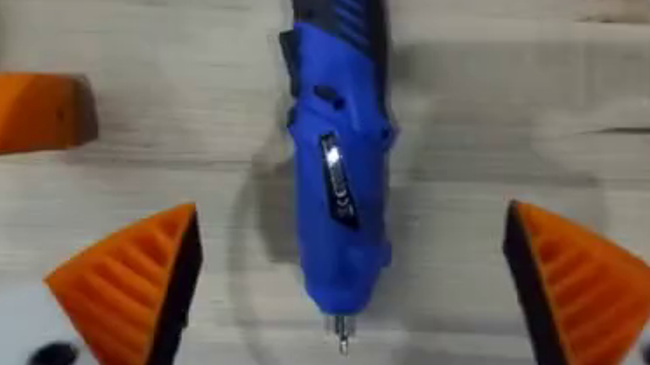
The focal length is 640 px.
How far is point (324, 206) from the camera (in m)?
0.320
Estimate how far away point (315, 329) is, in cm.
37.1
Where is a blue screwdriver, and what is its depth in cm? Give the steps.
Position in the image: (338, 39)
Endpoints: (292, 138), (395, 131)
Size in the image = √((395 − 292)² + (138 − 131)²) = 103 px
Physical size ≈ 5.3 cm
Distance = focal length × physical size ÷ size in the image = 640 × 5.3 ÷ 103 = 32.9 cm
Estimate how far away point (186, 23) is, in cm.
35.3
